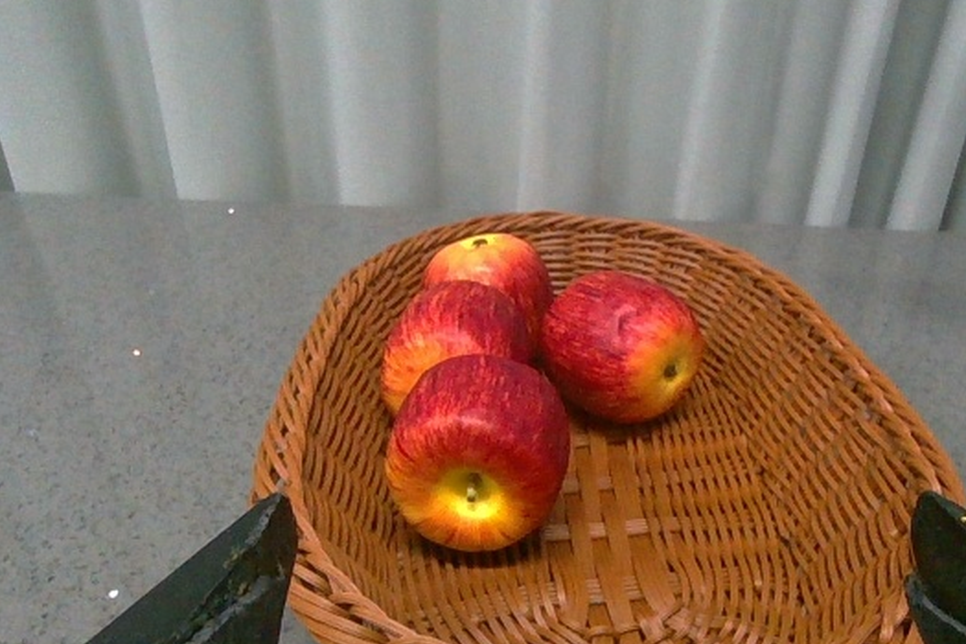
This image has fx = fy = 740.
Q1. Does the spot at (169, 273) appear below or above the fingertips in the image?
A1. above

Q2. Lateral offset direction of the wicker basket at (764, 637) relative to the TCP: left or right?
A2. right

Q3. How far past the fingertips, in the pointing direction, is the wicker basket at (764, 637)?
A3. 87 millimeters

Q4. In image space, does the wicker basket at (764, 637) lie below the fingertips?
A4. yes

